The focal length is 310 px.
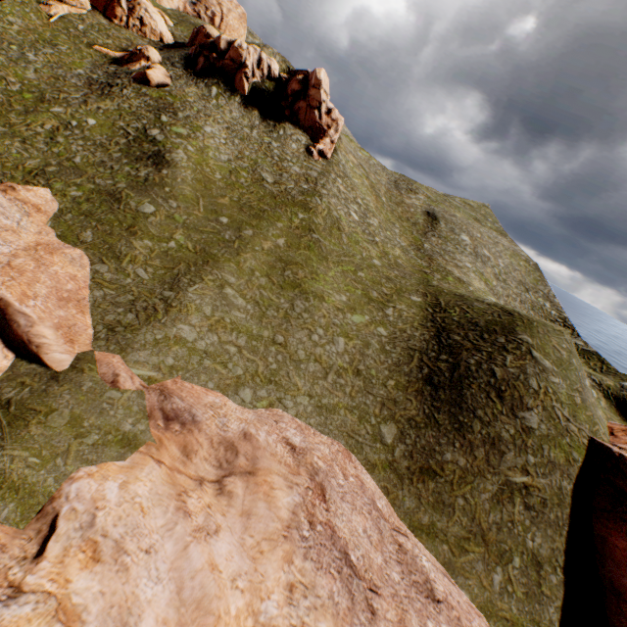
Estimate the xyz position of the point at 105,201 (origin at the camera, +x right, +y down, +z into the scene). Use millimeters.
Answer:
(-17764, -9571, 26750)

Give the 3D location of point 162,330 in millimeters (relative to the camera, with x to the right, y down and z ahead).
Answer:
(-9739, 1103, 20172)

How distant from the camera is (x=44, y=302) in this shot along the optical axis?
1808cm

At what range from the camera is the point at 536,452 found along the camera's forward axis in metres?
22.2

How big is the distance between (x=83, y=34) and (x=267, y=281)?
48.2 metres

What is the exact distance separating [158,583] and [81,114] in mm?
41779

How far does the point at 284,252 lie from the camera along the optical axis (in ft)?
99.6

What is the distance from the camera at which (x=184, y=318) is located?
21.3 metres

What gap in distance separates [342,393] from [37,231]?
24.6 meters

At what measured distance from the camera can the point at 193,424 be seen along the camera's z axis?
17062 mm

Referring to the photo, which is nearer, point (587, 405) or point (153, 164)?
point (587, 405)

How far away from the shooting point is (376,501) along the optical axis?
59.3ft

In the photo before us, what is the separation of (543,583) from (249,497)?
18.9 m

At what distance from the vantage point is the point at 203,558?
12945mm

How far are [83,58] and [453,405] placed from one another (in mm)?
58903

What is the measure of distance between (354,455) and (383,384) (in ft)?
20.2

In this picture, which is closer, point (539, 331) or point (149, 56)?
point (539, 331)

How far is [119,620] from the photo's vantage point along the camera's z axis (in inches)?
424

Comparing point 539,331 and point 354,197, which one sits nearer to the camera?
point 539,331

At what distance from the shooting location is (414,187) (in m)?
65.2

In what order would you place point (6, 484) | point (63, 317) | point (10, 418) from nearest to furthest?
point (6, 484) → point (10, 418) → point (63, 317)

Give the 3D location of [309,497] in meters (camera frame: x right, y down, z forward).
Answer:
(-0.23, 9.50, 16.22)

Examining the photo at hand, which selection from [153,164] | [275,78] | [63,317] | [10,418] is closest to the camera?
[10,418]
